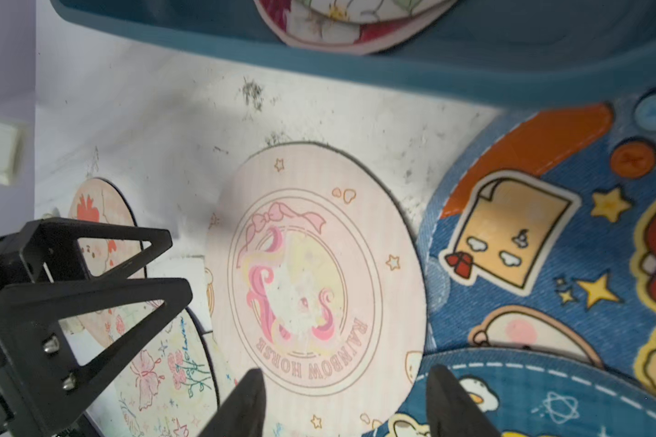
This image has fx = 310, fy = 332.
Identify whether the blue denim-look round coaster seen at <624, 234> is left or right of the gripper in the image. right
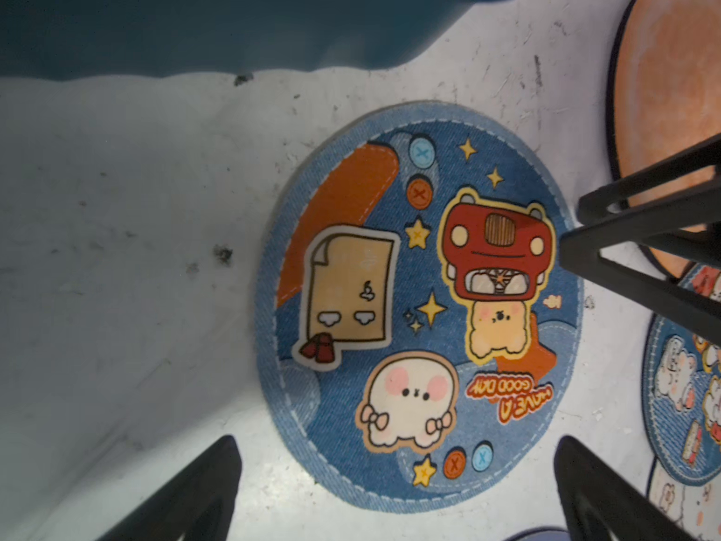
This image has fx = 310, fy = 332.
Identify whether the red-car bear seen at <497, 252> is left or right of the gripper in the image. right
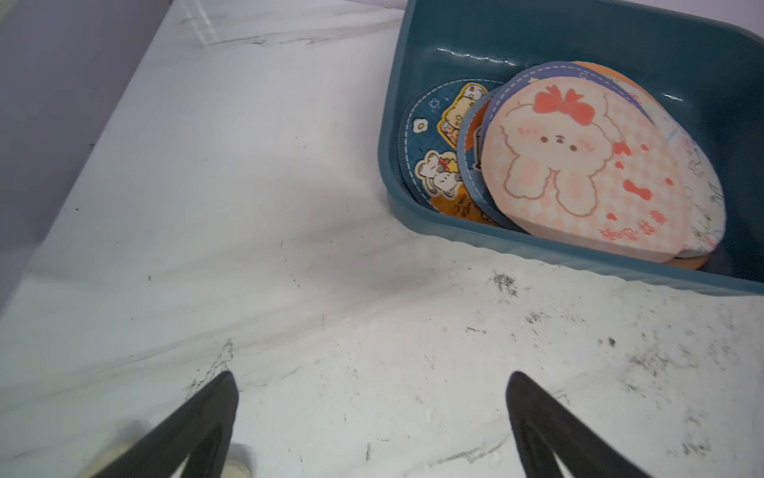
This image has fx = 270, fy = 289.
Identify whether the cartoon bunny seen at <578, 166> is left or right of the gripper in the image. right
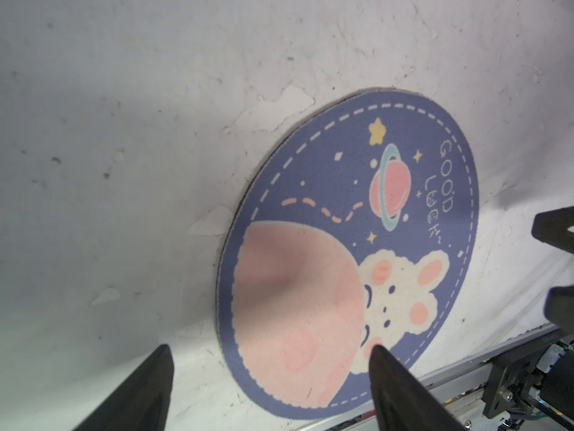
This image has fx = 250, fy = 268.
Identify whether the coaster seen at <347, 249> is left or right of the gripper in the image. right
